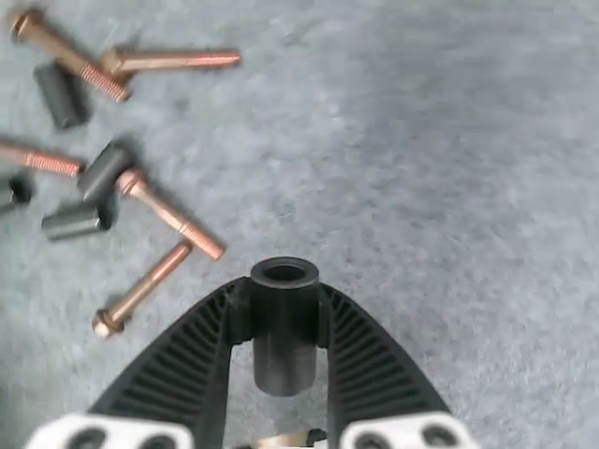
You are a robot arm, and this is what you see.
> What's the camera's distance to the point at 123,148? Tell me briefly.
Close to 0.249 m.
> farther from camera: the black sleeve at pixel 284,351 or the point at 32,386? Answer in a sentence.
That's the point at 32,386.
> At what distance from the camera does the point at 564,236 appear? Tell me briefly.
0.269 m.
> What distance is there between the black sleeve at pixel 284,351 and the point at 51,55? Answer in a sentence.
It's about 0.238 m.
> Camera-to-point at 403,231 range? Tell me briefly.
0.268 m or so.
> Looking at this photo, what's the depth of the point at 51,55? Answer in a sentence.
It's about 0.252 m away.
